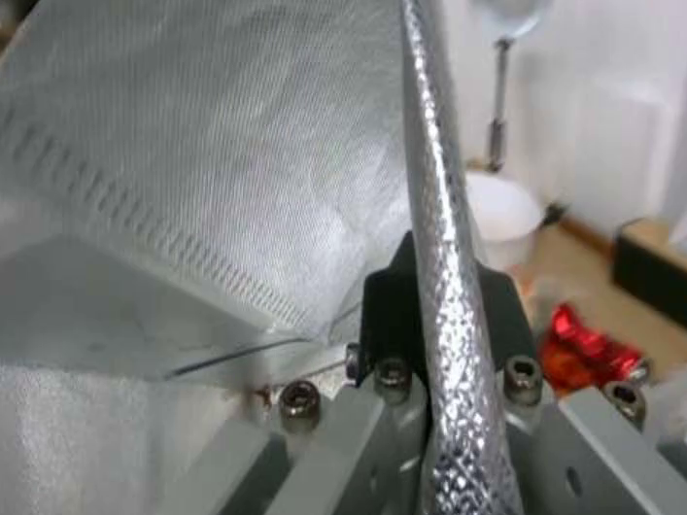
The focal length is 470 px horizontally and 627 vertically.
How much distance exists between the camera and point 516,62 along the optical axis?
101.1 cm

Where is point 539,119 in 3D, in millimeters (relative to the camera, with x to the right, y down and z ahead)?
(430, -227, 985)

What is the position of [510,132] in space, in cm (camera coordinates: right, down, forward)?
(39.5, -22.1, 107.2)

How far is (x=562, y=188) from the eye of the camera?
96.2 centimetres

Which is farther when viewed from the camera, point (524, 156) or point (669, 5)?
point (524, 156)

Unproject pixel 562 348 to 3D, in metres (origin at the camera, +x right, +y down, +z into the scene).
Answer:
(0.300, 0.093, 0.619)

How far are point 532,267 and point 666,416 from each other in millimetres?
365

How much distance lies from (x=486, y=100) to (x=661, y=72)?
446 millimetres

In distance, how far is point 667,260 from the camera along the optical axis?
0.679m

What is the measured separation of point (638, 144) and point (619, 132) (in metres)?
0.040

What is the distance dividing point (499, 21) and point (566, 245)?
360mm

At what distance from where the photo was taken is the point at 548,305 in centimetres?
65.9

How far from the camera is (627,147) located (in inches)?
30.33

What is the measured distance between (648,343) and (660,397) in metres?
0.202

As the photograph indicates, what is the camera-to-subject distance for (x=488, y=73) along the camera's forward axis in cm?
109.9

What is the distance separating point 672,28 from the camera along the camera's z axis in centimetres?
69.2

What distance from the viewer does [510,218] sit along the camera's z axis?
84.3cm

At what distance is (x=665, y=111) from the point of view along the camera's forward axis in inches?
27.98

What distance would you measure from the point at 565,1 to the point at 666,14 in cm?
20.4

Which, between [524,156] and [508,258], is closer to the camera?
[508,258]
